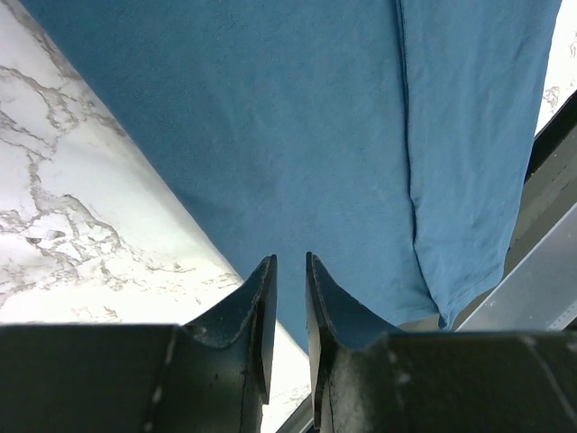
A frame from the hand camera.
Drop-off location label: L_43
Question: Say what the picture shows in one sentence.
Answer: A blue piece of fabric lies on a white marble-patterned surface, with black gripper fingers at the bottom of the view.

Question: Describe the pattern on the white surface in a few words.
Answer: Grey-brown marble veining

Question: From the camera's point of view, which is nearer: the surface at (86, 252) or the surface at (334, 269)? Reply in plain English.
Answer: The surface at (86, 252) is closest.

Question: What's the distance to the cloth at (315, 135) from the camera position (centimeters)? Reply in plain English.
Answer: 16.9 cm from the camera.

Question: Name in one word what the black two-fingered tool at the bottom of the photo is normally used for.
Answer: Gripping

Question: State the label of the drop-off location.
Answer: The drop-off location label is L_43.

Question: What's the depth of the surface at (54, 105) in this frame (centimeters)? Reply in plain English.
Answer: 11.9 cm.

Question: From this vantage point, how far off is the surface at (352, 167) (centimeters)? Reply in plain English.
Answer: It's about 19.4 cm away.

